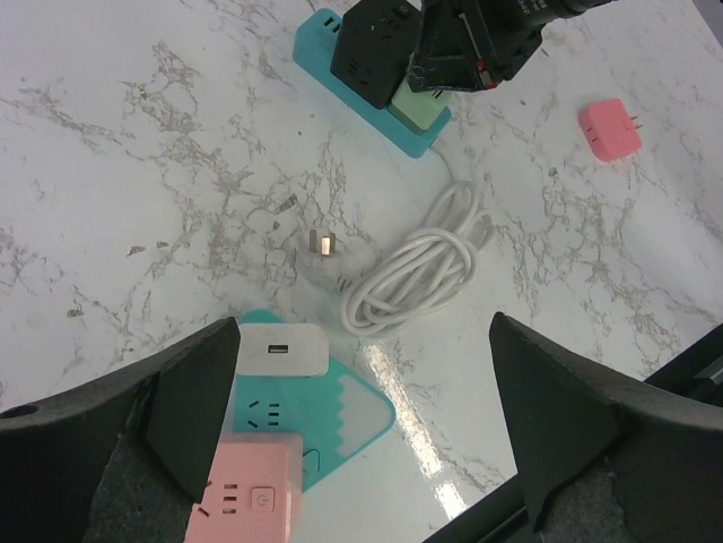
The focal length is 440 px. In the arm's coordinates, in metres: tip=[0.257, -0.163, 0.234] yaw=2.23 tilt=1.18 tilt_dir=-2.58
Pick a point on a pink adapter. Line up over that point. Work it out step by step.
Pink adapter: pixel (252, 497)
Spot straight below the gripper: (319, 362)
Offset right in the image: about -0.034 m
Offset up in the image: about -0.073 m
Image right, in the arm's axes = (cos(yaw), sin(yaw)) = (cos(2.23), sin(2.23)) = (-0.612, 0.790)
Image up, in the arm's axes = (-sin(yaw), cos(yaw)) = (-0.790, -0.612)
Move = offset right * image right + offset up * image up = -0.034 * (-0.612, 0.790) + (-0.073) * (-0.790, -0.612) = (0.078, 0.018) m
Target = tip + move = (0.257, -0.163) + (0.078, 0.018) = (0.335, -0.145) m
Distance to move = sqrt(0.078^2 + 0.018^2) = 0.080 m
Lined up to begin with (within 0.02 m)? 0.080 >= 0.02, so no
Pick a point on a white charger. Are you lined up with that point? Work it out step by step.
White charger: pixel (275, 350)
Spot straight below the gripper: (319, 362)
Offset right in the image: about -0.027 m
Offset up in the image: about 0.008 m
Image right, in the arm's axes = (cos(yaw), sin(yaw)) = (cos(2.23), sin(2.23)) = (-0.612, 0.790)
Image up, in the arm's axes = (-sin(yaw), cos(yaw)) = (-0.790, -0.612)
Move = offset right * image right + offset up * image up = -0.027 * (-0.612, 0.790) + 0.008 * (-0.790, -0.612) = (0.010, -0.026) m
Target = tip + move = (0.257, -0.163) + (0.010, -0.026) = (0.267, -0.189) m
Distance to move = sqrt(0.010^2 + (-0.026)^2) = 0.028 m
Lined up (within 0.02 m)? 0.028 >= 0.02, so no
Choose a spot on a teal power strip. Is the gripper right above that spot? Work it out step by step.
Teal power strip: pixel (314, 42)
Spot straight below the gripper: (319, 362)
Offset right in the image: about -0.006 m
Offset up in the image: about 0.287 m
Image right, in the arm's axes = (cos(yaw), sin(yaw)) = (cos(2.23), sin(2.23)) = (-0.612, 0.790)
Image up, in the arm's axes = (-sin(yaw), cos(yaw)) = (-0.790, -0.612)
Move = offset right * image right + offset up * image up = -0.006 * (-0.612, 0.790) + 0.287 * (-0.790, -0.612) = (-0.223, -0.180) m
Target = tip + move = (0.257, -0.163) + (-0.223, -0.180) = (0.034, -0.343) m
Distance to move = sqrt((-0.223)^2 + (-0.180)^2) = 0.287 m
Lined up (within 0.02 m)? 0.287 >= 0.02, so no
